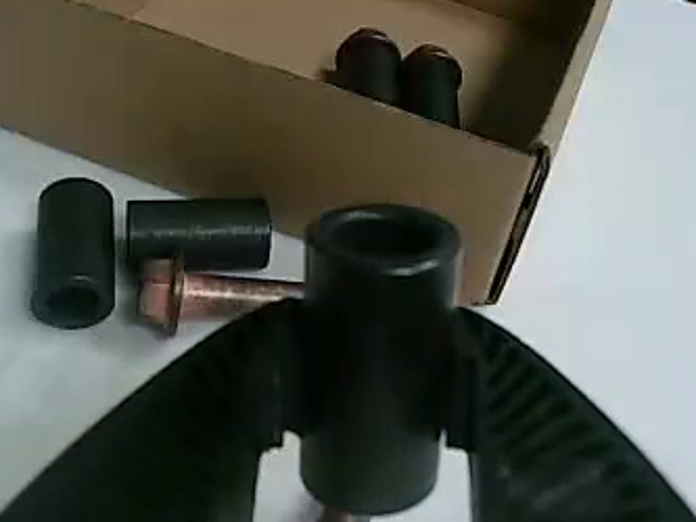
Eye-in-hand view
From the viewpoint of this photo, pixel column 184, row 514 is 9.4 centimetres away.
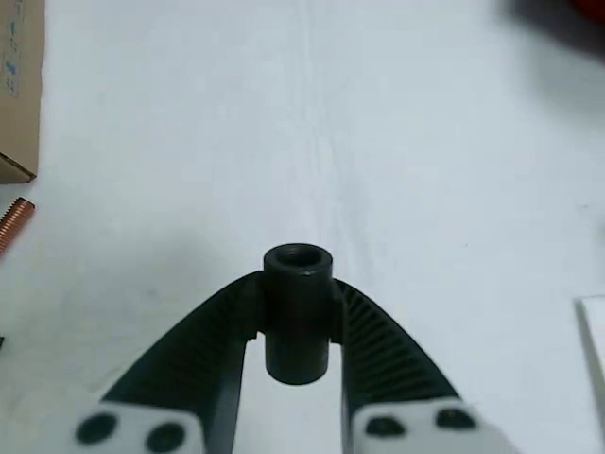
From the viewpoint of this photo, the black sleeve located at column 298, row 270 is 12.1 centimetres away.
